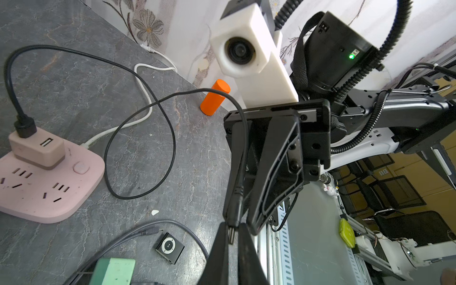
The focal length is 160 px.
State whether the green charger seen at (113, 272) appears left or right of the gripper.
left
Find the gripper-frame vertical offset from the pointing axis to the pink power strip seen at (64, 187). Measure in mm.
64 down
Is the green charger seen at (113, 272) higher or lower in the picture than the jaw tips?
lower
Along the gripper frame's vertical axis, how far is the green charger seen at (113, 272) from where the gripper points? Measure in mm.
146 down
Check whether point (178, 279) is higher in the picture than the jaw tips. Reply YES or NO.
NO
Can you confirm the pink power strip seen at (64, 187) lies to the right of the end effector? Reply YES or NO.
NO
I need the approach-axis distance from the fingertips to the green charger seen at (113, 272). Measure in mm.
49
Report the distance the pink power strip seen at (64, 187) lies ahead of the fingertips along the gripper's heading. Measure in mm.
105
